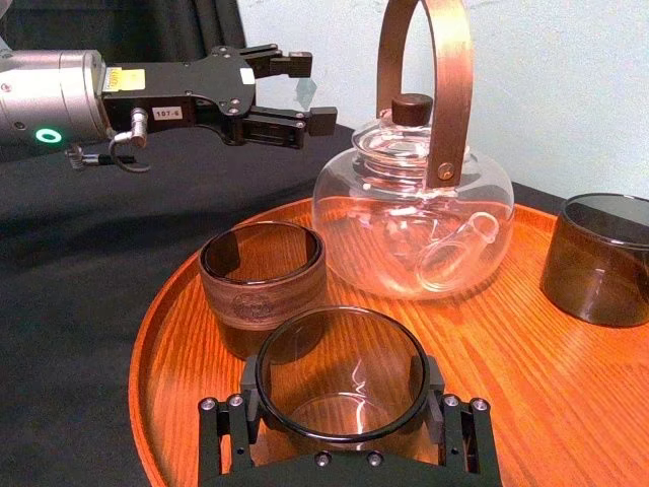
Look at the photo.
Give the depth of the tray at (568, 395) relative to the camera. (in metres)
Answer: I'd estimate 0.201 m.
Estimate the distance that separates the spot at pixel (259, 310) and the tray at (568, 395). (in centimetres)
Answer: Around 16.4 cm, point to point.
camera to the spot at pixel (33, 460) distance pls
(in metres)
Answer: 0.191 m, roughly.
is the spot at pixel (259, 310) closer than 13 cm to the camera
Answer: No
